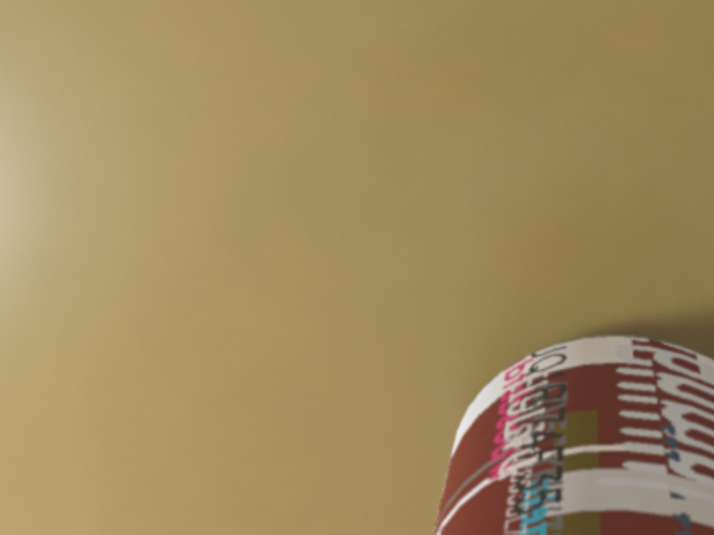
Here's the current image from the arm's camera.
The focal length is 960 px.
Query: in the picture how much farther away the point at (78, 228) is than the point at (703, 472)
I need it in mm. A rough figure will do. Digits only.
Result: 64
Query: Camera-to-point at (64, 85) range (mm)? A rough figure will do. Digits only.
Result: 198
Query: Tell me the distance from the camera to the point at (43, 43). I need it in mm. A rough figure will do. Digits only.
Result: 196
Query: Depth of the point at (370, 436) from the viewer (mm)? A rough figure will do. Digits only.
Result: 213
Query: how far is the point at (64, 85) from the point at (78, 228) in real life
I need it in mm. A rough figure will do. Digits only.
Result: 32
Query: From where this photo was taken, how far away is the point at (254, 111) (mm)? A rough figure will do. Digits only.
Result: 191
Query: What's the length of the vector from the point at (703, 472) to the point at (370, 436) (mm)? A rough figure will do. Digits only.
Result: 83
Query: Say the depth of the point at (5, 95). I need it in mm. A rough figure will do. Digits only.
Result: 202
